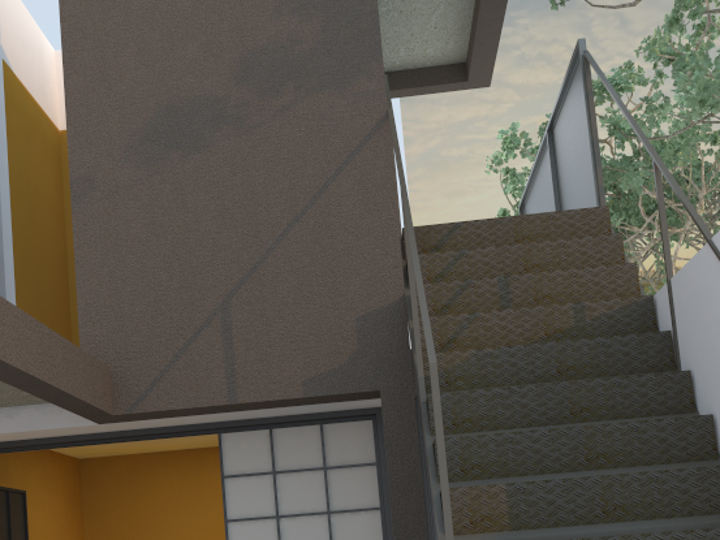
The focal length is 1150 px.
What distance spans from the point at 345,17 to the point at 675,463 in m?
3.10

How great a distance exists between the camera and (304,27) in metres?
6.45

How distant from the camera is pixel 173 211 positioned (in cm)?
623

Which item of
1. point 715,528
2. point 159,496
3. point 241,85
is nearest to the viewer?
point 715,528

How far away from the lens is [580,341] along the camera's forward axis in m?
5.27

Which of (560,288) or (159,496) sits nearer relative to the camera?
(560,288)

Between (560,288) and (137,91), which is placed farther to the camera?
(137,91)

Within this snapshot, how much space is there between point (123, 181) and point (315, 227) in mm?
1083

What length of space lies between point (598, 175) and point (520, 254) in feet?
2.78

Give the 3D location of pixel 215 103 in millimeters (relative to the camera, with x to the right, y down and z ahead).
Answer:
(-786, -893, 6367)

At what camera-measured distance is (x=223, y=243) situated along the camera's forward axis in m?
6.18

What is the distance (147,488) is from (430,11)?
437cm

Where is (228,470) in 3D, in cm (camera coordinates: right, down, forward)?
(-77, 117, 665)

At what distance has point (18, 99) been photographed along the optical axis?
895cm

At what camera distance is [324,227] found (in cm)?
618

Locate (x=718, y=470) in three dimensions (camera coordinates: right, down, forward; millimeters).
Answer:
(1348, 759, 4396)

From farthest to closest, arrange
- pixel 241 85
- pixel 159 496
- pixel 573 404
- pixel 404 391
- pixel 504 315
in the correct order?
pixel 159 496, pixel 241 85, pixel 404 391, pixel 504 315, pixel 573 404

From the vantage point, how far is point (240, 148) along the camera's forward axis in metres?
6.30

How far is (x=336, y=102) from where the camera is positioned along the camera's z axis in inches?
250

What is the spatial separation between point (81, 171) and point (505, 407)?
9.08 ft

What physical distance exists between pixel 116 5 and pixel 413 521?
3253mm

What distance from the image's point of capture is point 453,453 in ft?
15.3
